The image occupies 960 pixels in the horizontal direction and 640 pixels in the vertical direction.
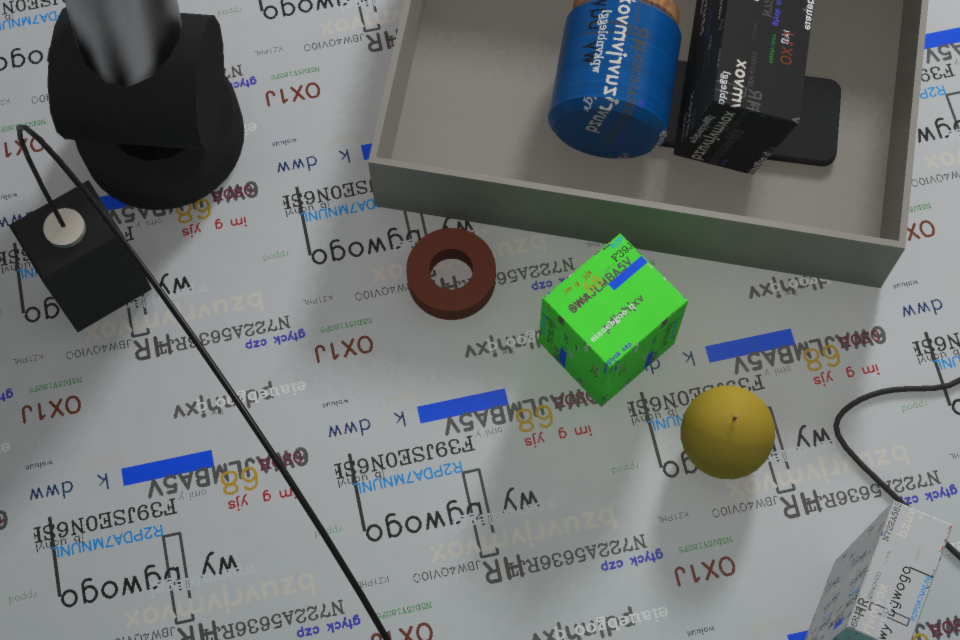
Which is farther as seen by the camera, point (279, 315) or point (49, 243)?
point (279, 315)

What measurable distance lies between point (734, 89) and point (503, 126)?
191 millimetres

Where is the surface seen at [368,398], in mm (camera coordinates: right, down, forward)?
(-80, 56, 1159)

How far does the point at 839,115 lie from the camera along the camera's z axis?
1226 millimetres

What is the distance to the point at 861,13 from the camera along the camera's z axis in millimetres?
1265

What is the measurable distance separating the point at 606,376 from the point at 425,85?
0.969 feet

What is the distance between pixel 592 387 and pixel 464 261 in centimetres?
14.0

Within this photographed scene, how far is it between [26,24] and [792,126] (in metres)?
0.599

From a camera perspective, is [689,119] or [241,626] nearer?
[241,626]

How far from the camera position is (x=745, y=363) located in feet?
3.829

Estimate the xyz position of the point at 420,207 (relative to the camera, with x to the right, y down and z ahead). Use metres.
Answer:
(-0.044, -0.084, 1.199)

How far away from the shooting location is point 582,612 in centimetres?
110.4

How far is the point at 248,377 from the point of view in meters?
1.165

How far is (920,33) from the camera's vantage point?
3.860ft

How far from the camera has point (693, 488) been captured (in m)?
1.135

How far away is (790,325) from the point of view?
117.7cm
